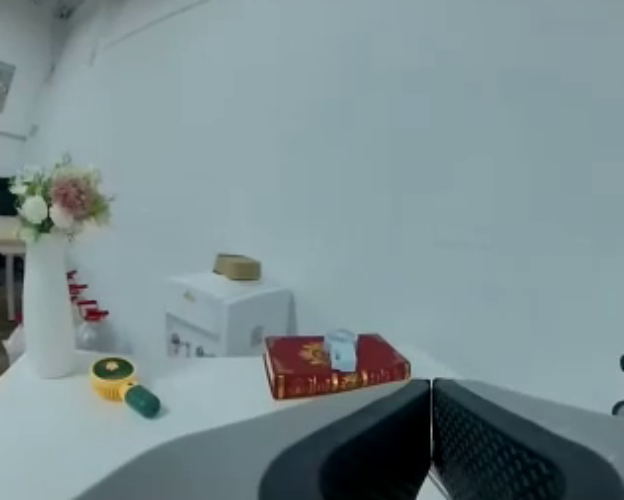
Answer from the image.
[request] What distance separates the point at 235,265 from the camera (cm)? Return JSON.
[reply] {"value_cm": 98.2}
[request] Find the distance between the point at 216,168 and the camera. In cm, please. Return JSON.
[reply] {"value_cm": 131.9}
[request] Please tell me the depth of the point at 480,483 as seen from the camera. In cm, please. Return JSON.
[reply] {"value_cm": 6.8}
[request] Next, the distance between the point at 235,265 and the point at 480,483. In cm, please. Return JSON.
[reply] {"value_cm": 95.6}
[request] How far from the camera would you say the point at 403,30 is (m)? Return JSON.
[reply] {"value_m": 0.853}
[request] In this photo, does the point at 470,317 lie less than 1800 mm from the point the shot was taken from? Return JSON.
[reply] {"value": true}
